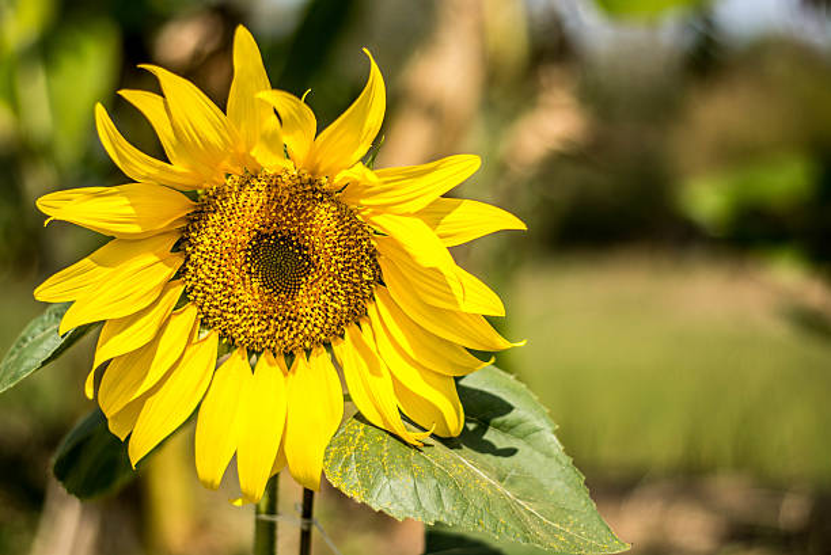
What depth does the camera see the yellow petal at (120, 209) at in mm? Roughly is fine. Say it as you would aloud. four hundred six millimetres
How far away does the flower disk florets sit from the point where this was shot in mm? Roughly is fine. Say it as you would aloud. four hundred forty-eight millimetres
Compute the depth of the sunflower in camera coordinates. Answer in mm. Roughly is fine. Say it as you would aloud. four hundred forty-six millimetres
Find the distance between the spot at pixel (384, 447) and the camera. Answer in mm. Roughly is fine. Say it as you would aloud. four hundred four millimetres
Along the viewing direction, how far away is the spot at pixel (311, 350) in mm? Roughly is fine. Say it as you would aloud. four hundred thirty-four millimetres
